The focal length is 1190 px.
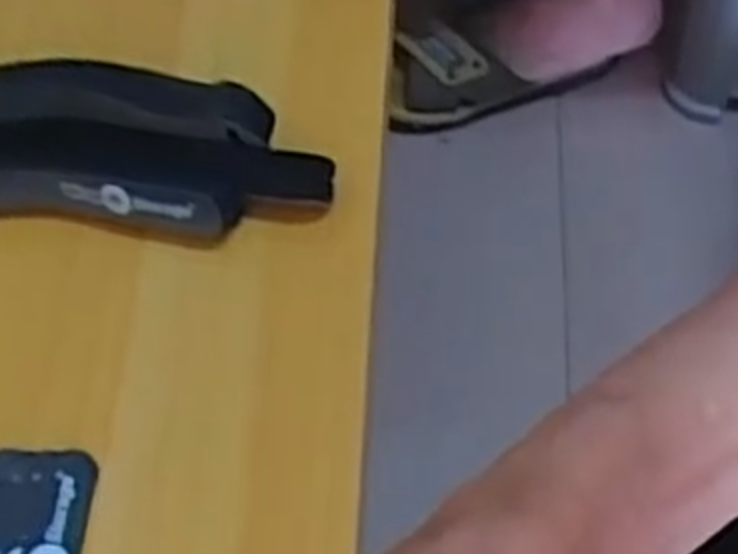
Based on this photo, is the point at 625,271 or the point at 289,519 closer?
the point at 289,519

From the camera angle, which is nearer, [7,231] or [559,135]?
[7,231]

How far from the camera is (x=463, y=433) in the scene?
3.961ft

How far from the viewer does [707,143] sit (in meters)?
1.139

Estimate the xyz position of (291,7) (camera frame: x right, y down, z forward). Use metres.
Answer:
(-0.033, -0.121, 0.561)

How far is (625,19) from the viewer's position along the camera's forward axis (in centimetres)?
110.8

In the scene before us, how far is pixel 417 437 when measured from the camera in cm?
120.5

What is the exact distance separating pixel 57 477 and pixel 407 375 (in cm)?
76.9

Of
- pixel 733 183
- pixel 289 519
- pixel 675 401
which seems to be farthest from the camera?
pixel 733 183

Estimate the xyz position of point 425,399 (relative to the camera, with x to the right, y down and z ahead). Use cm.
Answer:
(5.7, 12.4, 121.3)

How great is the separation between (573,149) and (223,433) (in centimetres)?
71.1

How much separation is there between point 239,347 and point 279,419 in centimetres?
3.5

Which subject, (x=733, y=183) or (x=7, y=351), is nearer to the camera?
(x=7, y=351)

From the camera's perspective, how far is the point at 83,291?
525mm

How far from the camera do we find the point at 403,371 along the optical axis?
3.947 feet

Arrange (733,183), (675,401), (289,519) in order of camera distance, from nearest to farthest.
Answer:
(675,401) → (289,519) → (733,183)

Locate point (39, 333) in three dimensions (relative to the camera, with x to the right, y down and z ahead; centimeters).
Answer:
(-13.7, 2.5, 52.9)

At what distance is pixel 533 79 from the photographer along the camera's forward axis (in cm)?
112.3

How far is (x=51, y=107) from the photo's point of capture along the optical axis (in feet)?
1.691

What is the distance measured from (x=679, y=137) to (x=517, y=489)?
0.959m

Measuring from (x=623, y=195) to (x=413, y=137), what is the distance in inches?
8.59

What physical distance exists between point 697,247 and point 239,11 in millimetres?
739

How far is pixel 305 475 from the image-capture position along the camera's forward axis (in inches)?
20.71
